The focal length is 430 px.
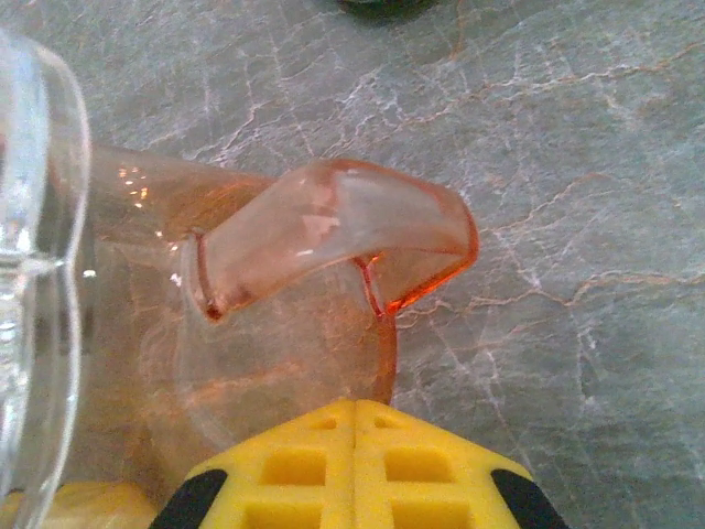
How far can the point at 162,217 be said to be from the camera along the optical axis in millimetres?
177

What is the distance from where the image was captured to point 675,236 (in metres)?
0.100

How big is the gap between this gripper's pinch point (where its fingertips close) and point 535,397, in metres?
0.047

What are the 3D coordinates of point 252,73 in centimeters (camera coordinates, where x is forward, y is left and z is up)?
(16.8, 4.1, 7.3)

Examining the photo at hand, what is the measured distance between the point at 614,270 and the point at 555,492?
0.055 metres

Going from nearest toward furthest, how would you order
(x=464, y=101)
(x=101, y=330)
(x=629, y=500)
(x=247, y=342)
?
1. (x=629, y=500)
2. (x=464, y=101)
3. (x=247, y=342)
4. (x=101, y=330)

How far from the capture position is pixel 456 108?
5.05 inches

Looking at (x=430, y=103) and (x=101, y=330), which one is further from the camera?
(x=101, y=330)

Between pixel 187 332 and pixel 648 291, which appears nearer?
pixel 648 291

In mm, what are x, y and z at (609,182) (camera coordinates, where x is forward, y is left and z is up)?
(107, -63, 20)

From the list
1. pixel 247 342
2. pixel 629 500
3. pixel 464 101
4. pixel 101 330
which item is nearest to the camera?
pixel 629 500

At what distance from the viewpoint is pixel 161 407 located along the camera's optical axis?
161 millimetres

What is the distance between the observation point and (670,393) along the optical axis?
95 mm

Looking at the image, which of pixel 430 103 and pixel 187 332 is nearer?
pixel 430 103

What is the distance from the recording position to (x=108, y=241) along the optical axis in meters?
0.189

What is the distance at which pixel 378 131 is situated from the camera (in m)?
0.139

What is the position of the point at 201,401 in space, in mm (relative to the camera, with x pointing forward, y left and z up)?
(153, 56, -50)

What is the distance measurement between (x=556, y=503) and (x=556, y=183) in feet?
0.259

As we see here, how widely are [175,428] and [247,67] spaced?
0.459 feet

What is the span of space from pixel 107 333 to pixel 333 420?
144mm

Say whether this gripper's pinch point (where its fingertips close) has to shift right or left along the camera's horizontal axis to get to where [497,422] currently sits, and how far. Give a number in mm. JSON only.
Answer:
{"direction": "right", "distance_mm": 36}

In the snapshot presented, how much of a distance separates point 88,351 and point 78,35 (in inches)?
6.63

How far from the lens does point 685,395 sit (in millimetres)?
94

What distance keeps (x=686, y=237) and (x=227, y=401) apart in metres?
0.142

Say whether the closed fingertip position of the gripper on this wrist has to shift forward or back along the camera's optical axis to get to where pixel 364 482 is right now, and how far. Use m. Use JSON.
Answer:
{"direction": "back", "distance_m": 0.033}

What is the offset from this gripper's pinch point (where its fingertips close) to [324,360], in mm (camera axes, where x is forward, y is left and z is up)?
(41, 11, 4)

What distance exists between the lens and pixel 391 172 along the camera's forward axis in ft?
0.438
